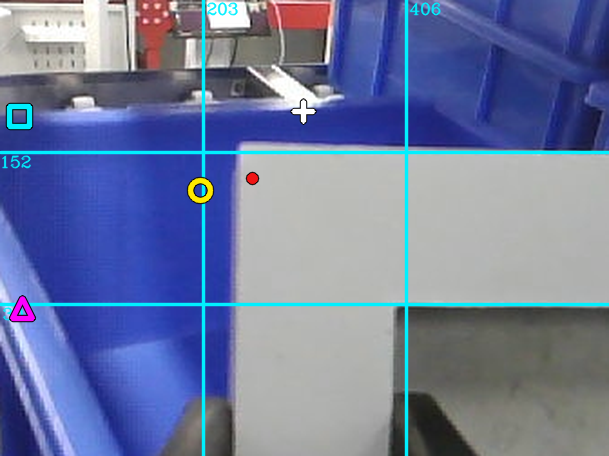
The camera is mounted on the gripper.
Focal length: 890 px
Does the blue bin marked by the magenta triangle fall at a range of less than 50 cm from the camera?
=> Yes.
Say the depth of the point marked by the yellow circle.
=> 57.9 cm.
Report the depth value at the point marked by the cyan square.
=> 50.9 cm.
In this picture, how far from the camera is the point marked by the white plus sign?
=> 59.9 cm.
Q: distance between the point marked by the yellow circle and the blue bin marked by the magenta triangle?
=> 24.3 cm.
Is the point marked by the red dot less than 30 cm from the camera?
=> Yes.
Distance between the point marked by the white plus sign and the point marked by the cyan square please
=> 18.6 cm.
